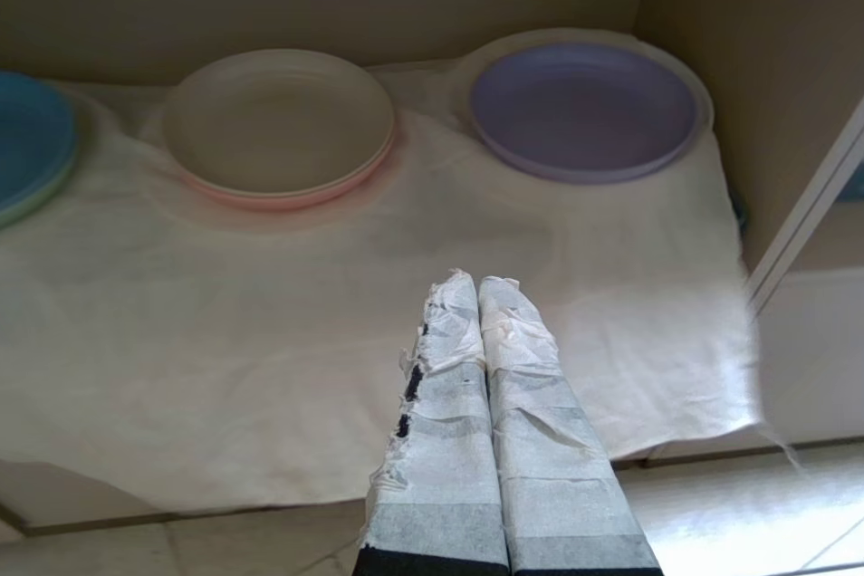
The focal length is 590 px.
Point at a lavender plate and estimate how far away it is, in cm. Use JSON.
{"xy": [581, 109], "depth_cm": 54.8}
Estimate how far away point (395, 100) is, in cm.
56.5
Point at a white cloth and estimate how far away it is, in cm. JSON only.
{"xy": [147, 341], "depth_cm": 44.2}
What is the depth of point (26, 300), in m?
0.440
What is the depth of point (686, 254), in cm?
49.4
